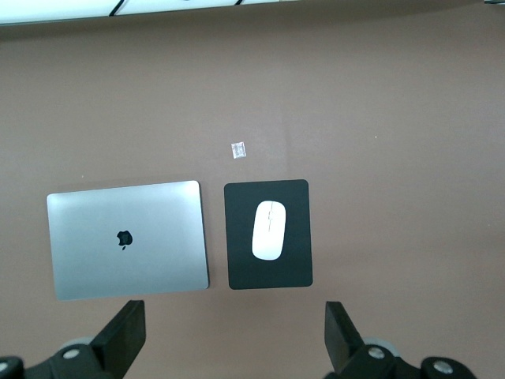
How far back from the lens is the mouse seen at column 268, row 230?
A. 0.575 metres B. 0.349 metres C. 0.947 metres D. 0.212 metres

A

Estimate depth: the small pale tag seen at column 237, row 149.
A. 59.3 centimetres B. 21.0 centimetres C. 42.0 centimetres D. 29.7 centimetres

A

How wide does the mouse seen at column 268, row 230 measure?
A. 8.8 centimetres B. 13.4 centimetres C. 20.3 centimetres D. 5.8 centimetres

D

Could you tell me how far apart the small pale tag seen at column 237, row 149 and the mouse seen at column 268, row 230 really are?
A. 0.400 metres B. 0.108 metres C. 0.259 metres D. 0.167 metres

D

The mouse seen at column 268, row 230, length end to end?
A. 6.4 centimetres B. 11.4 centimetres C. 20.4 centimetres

B

